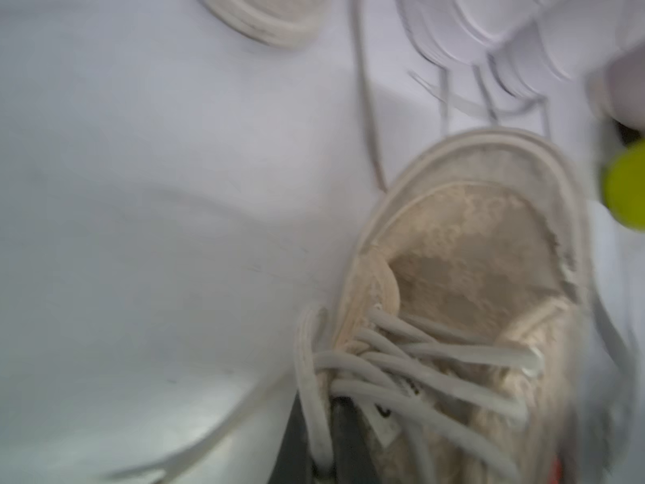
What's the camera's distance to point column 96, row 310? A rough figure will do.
4 in
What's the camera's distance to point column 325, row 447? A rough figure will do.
3 in
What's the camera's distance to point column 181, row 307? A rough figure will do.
5 in
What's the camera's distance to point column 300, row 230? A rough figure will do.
6 in
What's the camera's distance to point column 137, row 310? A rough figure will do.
4 in
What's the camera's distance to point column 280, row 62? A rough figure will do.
6 in
